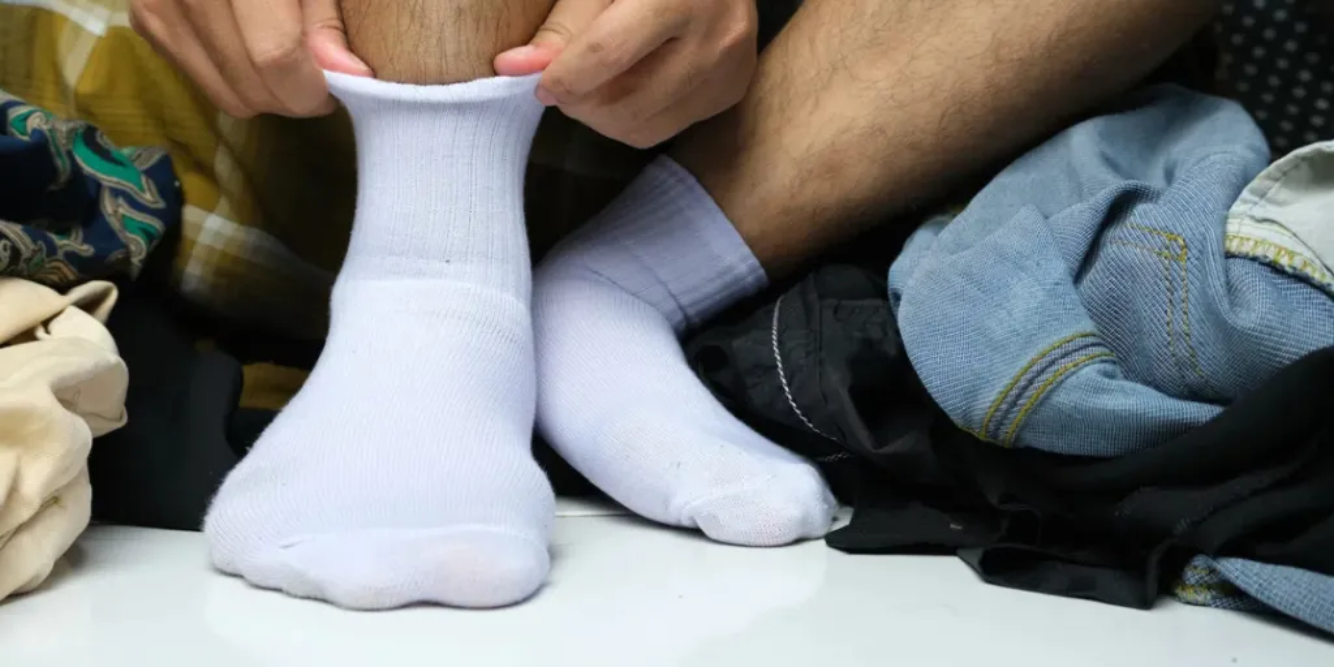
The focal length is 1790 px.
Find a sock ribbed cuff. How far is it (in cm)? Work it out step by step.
Pixel: (440, 176)
Endpoints: (425, 86), (459, 275)
Apparent span = sqrt((459 - 425)^2 + (275 - 86)^2) = 192 px
Actual span: about 7.8 cm
Depth = focal length * actual span / apparent span = 1790 * 7.8 / 192 = 72.7 cm
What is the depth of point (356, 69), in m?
0.723
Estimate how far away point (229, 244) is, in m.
0.837
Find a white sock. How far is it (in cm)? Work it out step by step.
Pixel: (412, 375)
Endpoints: (369, 607), (468, 84)
Apparent span = sqrt((468 - 369)^2 + (607 - 84)^2) = 532 px
Actual span: about 20.4 cm
Depth = focal length * actual span / apparent span = 1790 * 20.4 / 532 = 68.6 cm
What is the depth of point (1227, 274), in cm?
66.6
